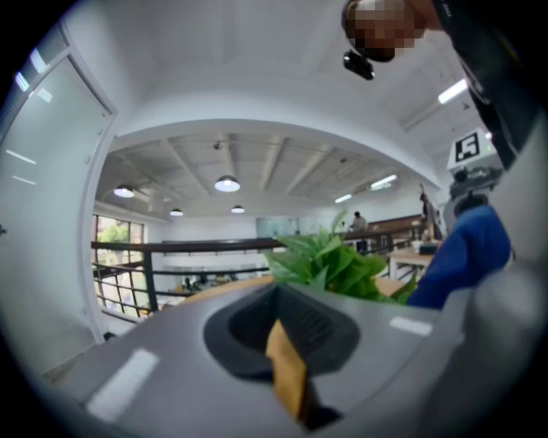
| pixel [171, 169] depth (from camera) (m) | 3.57 |
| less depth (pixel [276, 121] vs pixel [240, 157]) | pixel [276, 121] |
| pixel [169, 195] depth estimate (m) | 4.47 |
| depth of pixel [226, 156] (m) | 3.47 |
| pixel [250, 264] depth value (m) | 6.57 |
